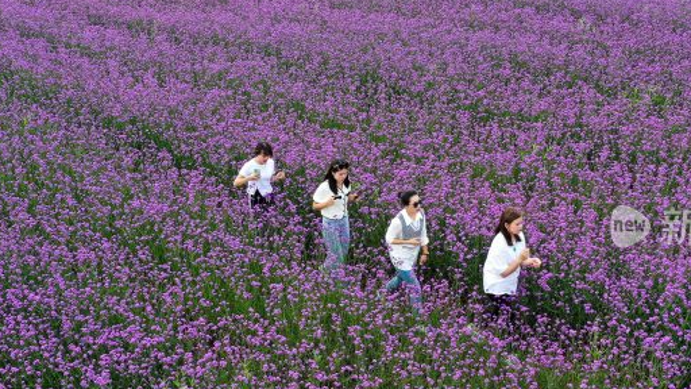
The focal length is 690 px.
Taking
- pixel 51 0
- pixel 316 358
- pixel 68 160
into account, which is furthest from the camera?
pixel 51 0

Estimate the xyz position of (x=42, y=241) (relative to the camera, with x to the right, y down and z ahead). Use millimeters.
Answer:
(-2750, 428, 6394)

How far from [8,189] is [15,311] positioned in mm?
2340

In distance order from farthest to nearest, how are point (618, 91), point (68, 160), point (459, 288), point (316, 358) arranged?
point (618, 91) → point (68, 160) → point (459, 288) → point (316, 358)

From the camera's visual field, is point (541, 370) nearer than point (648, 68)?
Yes

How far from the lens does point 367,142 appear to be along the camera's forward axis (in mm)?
8250

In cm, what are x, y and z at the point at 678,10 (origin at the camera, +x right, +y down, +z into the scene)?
(606, -335, 1257)

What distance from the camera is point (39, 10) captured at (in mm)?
13992

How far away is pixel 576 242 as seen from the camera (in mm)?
5943

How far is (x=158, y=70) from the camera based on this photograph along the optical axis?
10909mm

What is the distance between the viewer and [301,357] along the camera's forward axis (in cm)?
503

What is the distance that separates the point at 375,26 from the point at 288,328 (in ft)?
26.7

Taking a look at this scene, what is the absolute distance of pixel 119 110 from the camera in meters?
9.16

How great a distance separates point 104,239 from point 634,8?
35.3 ft

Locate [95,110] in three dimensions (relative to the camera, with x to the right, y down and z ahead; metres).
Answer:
(-3.35, -1.13, 9.50)

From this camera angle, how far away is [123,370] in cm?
473

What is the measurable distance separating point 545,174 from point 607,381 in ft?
10.4

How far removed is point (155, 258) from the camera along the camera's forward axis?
619 cm

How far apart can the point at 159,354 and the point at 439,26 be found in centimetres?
923

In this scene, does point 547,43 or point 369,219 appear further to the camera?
point 547,43

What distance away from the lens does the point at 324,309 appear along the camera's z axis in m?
5.43

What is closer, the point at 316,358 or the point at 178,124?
the point at 316,358

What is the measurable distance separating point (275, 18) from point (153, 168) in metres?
6.57
